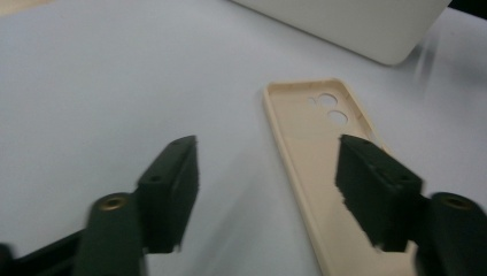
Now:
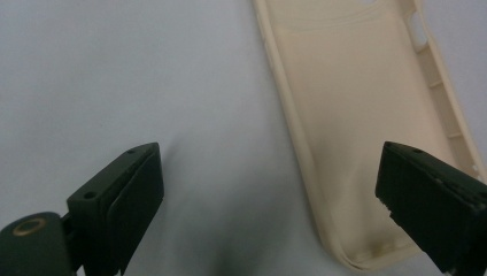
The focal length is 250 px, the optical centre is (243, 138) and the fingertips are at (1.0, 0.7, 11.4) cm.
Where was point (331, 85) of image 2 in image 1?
[322, 172]
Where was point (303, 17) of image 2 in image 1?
[301, 131]
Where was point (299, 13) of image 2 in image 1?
[298, 129]
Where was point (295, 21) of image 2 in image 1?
[296, 133]
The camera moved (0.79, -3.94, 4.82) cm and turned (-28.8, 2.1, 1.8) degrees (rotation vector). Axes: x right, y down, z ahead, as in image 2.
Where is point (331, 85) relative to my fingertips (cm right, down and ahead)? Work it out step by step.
In image 1: (322, 172)
Lens distortion: small
With the camera's turn undone = (322, 172) rotated by (28.8, -2.1, -1.8) degrees = (316, 40)
Disparity in y = 40 − 85 = -45 px
Pixels from centre = 40 − 138 = -98 px
Depth = (focal length × move down − pixels from centre × move ahead) / disparity = (250 × (-3.94) − (-98) × 4.82) / (-45) = (-985 − (-472.36)) / (-45) = -512.64 / (-45) = 11.4 cm
Right of the camera = (x − centre x) × depth / focal length = (331 − 243) × 11.4 / 250 = 4.0 cm
Down from the camera = (y − centre y) × depth / focal length = (85 − 138) × 11.4 / 250 = -2.4 cm
From the fingertips = (right, down, depth) − fingertips = (4.0, -2.4, 11.4) − (1.0, 0.7, 11.4) = (3.0, -3.1, 0.0) cm
Between the fingers? no
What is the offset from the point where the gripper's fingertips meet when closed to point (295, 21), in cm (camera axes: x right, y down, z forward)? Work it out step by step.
In image 1: (296, 133)
Lens distortion: small, but the parallax is too slight for a reliable depth
Depth by eye ≈ 12.5 cm
Right of the camera = (x − centre x) × depth / focal length = (295 − 243) × 12.5 / 250 = 2.6 cm
Down from the camera = (y − centre y) × depth / focal length = (21 − 138) × 12.5 / 250 = -5.8 cm
From the fingertips = (right, down, depth) − fingertips = (2.6, -5.8, 12.5) − (1.0, 0.7, 11.4) = (1.6, -6.5, 1.1) cm
Between the fingers? no
